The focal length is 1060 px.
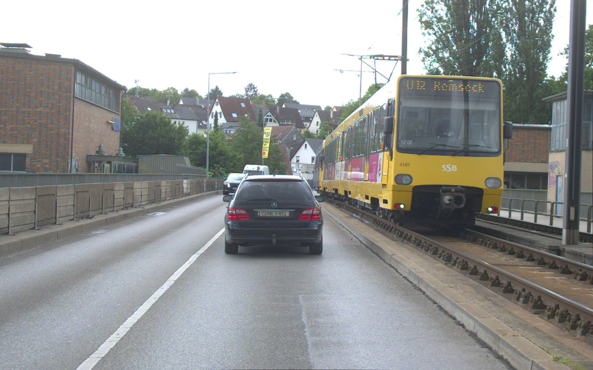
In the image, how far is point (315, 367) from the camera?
333 inches

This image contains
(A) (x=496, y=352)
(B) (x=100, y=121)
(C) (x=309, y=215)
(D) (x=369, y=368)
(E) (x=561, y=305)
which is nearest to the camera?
(D) (x=369, y=368)

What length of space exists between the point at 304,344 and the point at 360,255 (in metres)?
10.6

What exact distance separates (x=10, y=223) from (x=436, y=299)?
9738mm

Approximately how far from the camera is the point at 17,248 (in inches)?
720

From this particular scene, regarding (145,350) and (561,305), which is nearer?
(145,350)

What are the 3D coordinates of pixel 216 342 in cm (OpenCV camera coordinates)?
(-72, 149, 982)

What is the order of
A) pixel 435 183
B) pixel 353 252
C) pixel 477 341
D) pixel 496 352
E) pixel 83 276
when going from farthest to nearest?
pixel 435 183 → pixel 353 252 → pixel 83 276 → pixel 477 341 → pixel 496 352

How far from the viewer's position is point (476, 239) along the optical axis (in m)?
23.9

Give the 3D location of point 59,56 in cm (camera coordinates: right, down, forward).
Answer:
(-1625, -859, 7304)

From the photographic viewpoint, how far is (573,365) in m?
7.74

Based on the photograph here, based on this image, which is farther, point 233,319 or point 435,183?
point 435,183

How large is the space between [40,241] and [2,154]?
5503cm

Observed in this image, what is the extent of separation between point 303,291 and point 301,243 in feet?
13.8

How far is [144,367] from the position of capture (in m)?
8.33

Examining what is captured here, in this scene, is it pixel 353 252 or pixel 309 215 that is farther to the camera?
pixel 353 252

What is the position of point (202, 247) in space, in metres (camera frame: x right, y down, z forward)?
(-1.87, 1.34, 21.63)

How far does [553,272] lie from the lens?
16.4 meters

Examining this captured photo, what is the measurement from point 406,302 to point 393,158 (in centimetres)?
1200

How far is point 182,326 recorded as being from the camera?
10550 millimetres

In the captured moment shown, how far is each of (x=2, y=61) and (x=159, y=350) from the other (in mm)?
66753

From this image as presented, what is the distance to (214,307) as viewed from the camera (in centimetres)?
1224

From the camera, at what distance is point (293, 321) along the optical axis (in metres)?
11.0
